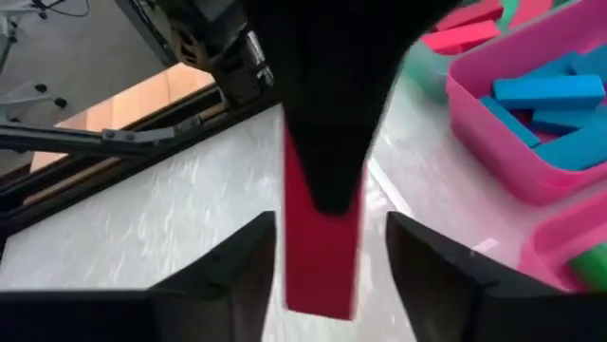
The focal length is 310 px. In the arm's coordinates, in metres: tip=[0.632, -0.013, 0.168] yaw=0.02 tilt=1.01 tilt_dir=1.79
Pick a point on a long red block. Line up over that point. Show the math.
Long red block: at (321, 236)
Where the gripper would land: (332, 224)
Offset right in the picture: about -0.003 m
Offset up in the picture: about -0.007 m
Picture right, in the arm's axes = (cos(yaw), sin(yaw)) = (cos(0.02), sin(0.02)) = (1.000, 0.020)
Picture up, in the arm's axes = (-sin(yaw), cos(yaw)) = (-0.020, 1.000)
Move = offset right * picture right + offset up * picture up = -0.003 * (1.000, 0.020) + (-0.007) * (-0.020, 1.000) = (-0.003, -0.007) m
Goal = tip + move = (0.632, -0.013) + (-0.003, -0.007) = (0.629, -0.020) m
Distance to move = sqrt((-0.003)^2 + (-0.007)^2) = 0.008 m
Lined up before moving (within 0.02 m)? 0.008 < 0.02, so yes
